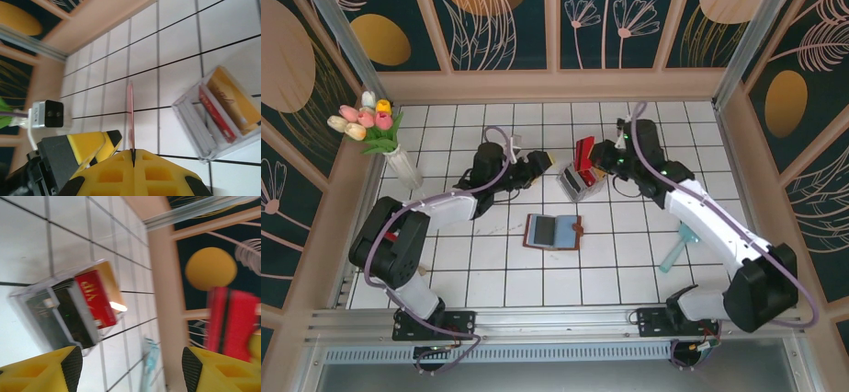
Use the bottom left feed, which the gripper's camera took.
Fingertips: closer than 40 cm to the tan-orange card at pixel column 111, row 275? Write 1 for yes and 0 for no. 1
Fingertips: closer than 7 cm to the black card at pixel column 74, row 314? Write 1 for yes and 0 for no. 0
